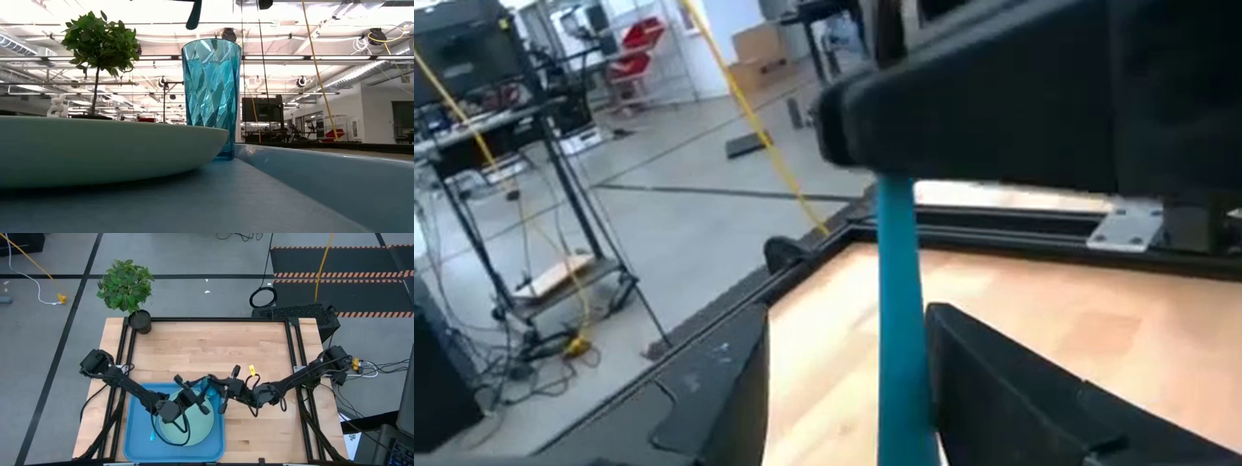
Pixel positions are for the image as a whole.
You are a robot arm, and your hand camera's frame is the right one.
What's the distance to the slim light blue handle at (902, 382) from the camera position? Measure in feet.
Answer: 0.3 feet
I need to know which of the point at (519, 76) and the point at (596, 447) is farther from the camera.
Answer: the point at (519, 76)
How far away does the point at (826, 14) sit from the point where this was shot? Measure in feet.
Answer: 15.2 feet
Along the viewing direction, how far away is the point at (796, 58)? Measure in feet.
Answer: 22.3 feet
